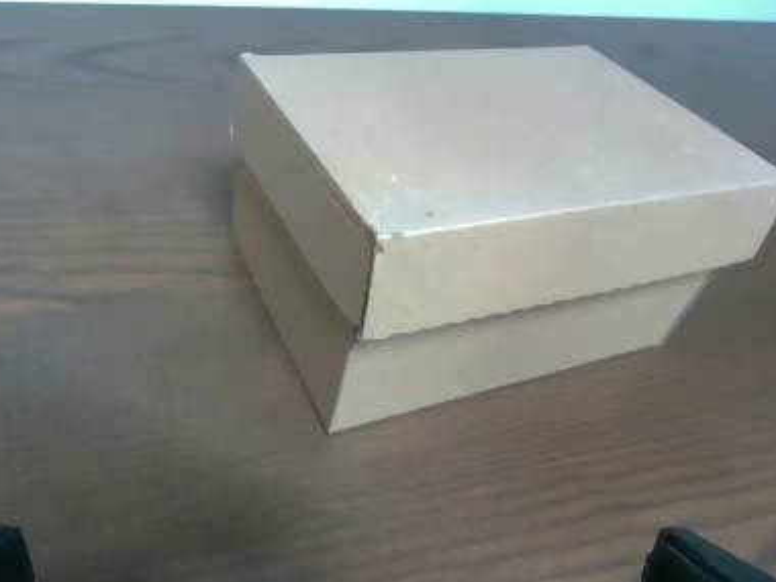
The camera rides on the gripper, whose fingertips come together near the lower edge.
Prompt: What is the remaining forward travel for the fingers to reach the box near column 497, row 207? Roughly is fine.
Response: 0.14 m.

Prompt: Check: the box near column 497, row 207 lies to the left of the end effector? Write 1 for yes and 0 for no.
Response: 0

